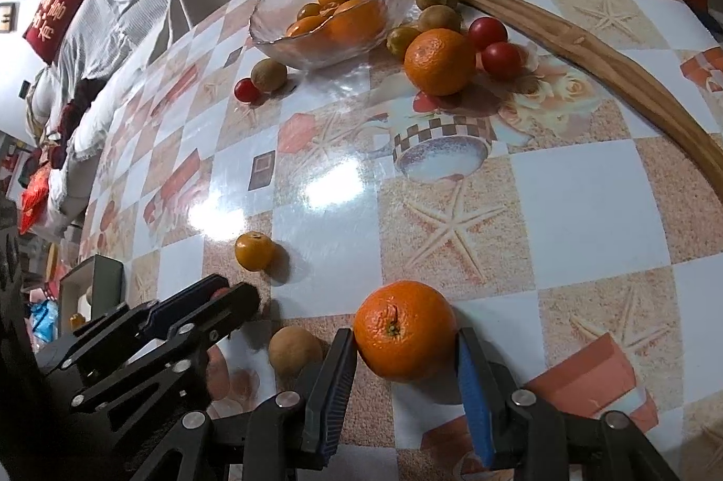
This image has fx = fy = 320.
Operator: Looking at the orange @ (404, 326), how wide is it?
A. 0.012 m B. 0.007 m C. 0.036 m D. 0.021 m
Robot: C
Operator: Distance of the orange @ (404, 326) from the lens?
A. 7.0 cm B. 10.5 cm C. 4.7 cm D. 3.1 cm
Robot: B
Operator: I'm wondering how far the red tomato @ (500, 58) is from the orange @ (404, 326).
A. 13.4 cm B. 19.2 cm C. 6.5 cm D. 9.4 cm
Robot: A
